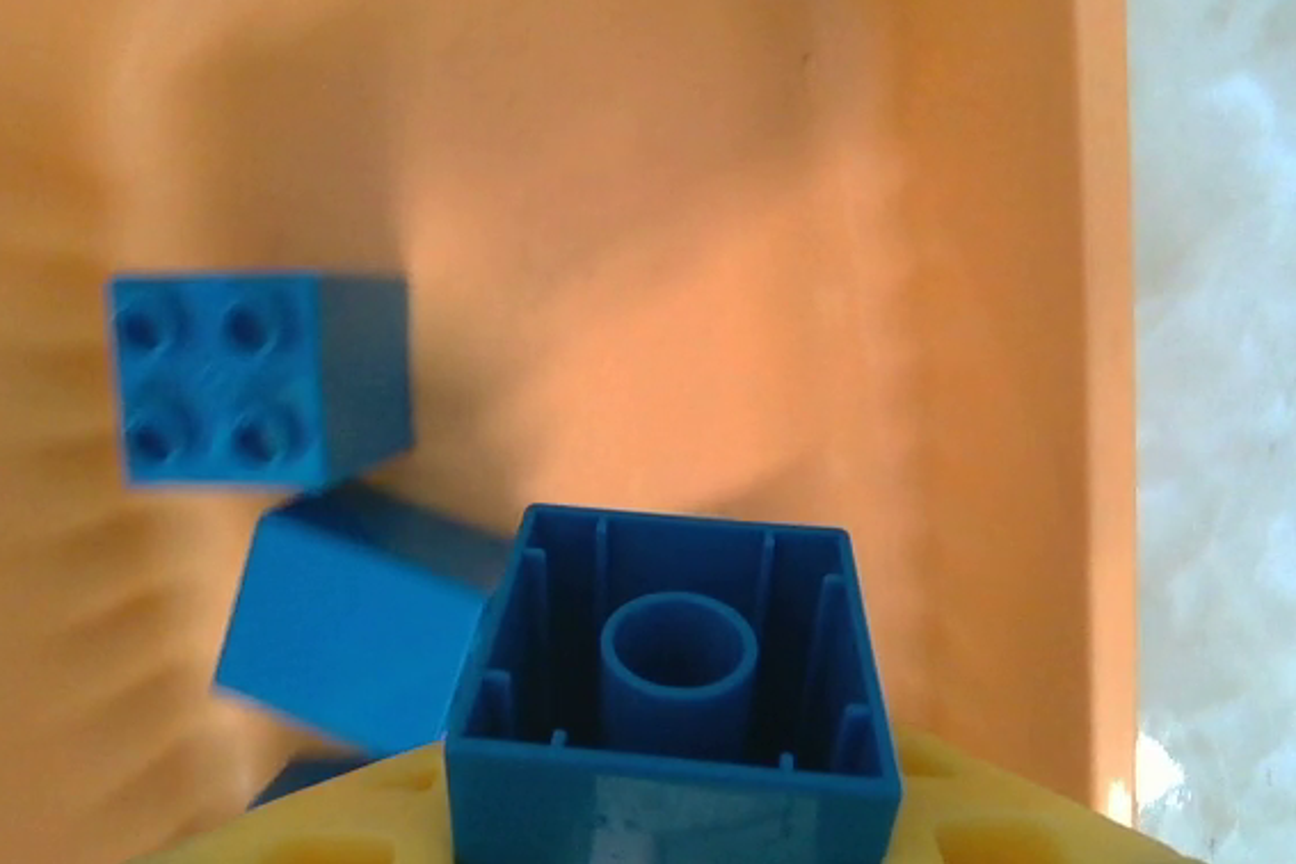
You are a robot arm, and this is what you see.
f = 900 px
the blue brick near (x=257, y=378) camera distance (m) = 0.130
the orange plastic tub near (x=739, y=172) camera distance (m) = 0.160
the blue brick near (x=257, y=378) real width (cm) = 3.1
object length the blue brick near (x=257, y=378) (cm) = 4.7
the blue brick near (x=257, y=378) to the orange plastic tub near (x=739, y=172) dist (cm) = 8.8
